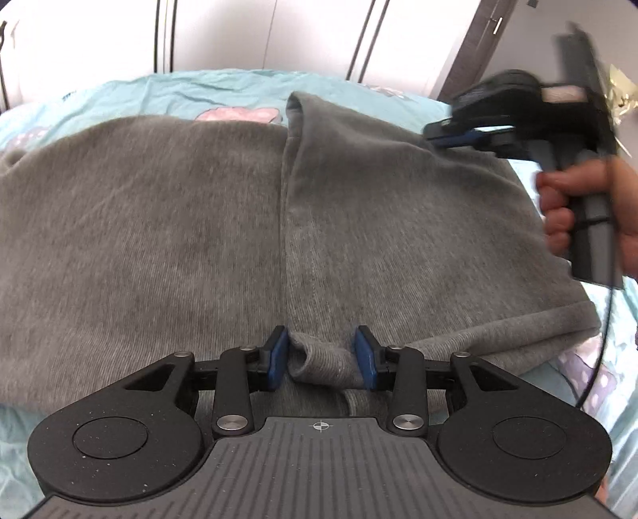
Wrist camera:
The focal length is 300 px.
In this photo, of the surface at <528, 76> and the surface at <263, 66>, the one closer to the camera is the surface at <528, 76>.
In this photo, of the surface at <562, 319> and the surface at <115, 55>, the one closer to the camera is the surface at <562, 319>.
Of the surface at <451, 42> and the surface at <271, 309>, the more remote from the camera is the surface at <451, 42>.
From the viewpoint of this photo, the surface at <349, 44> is 1.031 m away.
